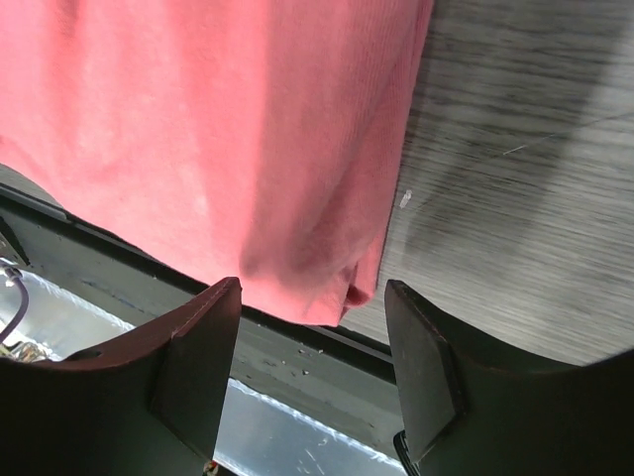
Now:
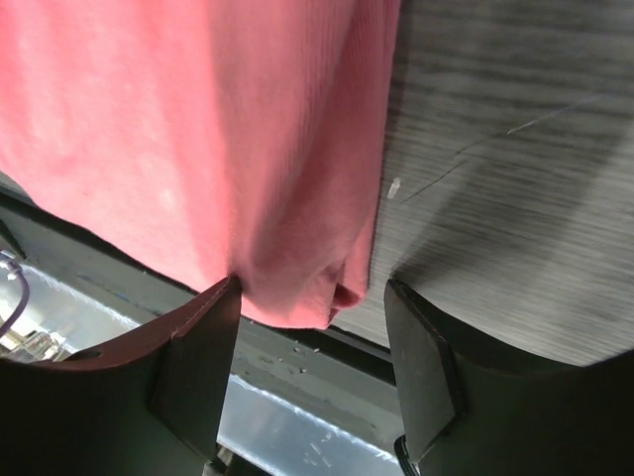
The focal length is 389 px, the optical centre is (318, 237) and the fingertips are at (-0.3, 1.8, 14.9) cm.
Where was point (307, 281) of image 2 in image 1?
[329, 279]
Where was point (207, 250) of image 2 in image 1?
[235, 251]
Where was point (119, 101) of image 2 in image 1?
[171, 118]
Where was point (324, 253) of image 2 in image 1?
[348, 253]
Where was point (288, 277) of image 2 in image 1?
[315, 275]
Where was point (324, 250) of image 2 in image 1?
[349, 251]
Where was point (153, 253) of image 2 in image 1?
[179, 254]
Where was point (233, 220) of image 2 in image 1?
[255, 228]
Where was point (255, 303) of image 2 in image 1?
[274, 300]
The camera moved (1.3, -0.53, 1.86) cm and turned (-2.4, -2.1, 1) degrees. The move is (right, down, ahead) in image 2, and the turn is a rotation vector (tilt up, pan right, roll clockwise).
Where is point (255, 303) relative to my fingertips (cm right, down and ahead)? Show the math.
Same point in image 1: (274, 300)
Lens distortion: small
With the camera's turn undone = (274, 300) rotated by (2.4, 2.1, -1) degrees = (290, 284)
Parallax in x = 290 - 255 = 35 px
Pixels from centre = 290 - 318 = -28 px
Depth = (focal length * move right - pixels from centre * move ahead) / parallax = (389 * 1.3 - (-28) * 1.86) / 35 = (505.7 - (-52.08)) / 35 = 557.78 / 35 = 15.9 cm
Right of the camera = (x - centre x) * depth / focal length = (255 - 318) * 15.9 / 389 = -2.6 cm
Down from the camera = (y - centre y) * depth / focal length = (303 - 237) * 15.9 / 389 = 2.7 cm
From the fingertips = (right, down, depth) - fingertips = (-2.6, 2.7, 15.9) - (-0.3, 1.8, 14.9) = (-2.3, 0.9, 1.0) cm
Between the fingers? maybe
